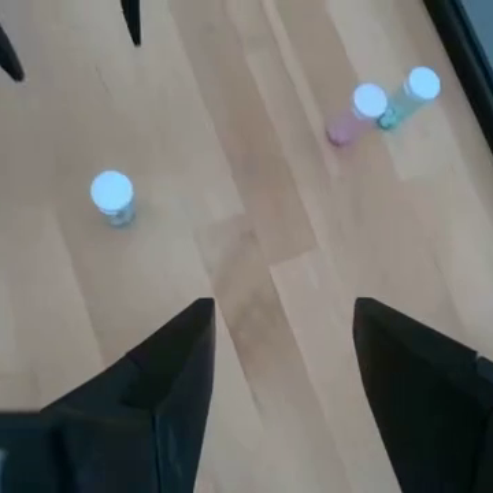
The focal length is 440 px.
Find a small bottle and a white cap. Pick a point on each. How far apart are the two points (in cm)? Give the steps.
Small bottle: pixel (354, 122), depth ≈ 34.2 cm
White cap: pixel (110, 185), depth ≈ 28.4 cm
Offset across the image ≈ 18.1 cm
Depth offset = 34.2 − 28.4 = 5.8 cm
Total distance = √(offset across the image² + depth offset²) = √(18.1² + 5.8²) = 19.0 cm
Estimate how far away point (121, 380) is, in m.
0.066
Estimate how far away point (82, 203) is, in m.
0.338
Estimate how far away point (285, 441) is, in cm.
33.4
